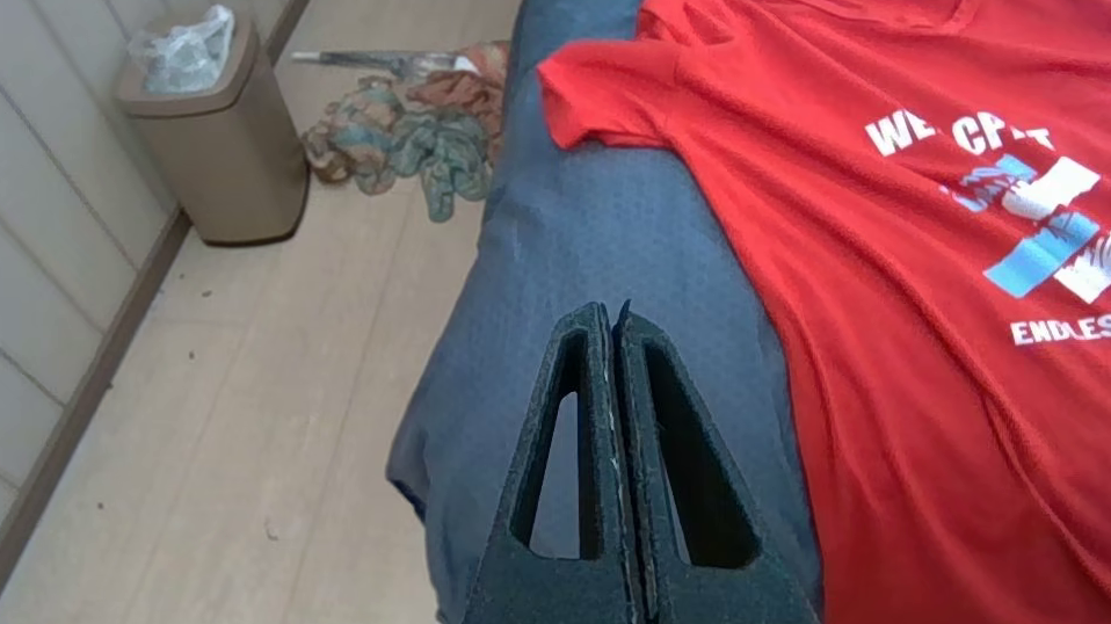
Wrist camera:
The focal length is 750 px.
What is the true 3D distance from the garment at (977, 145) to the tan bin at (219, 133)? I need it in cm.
101.6 centimeters

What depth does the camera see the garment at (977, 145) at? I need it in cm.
44.9 centimeters

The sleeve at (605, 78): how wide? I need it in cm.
8.9 centimeters

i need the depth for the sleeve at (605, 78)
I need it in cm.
50.2 centimeters

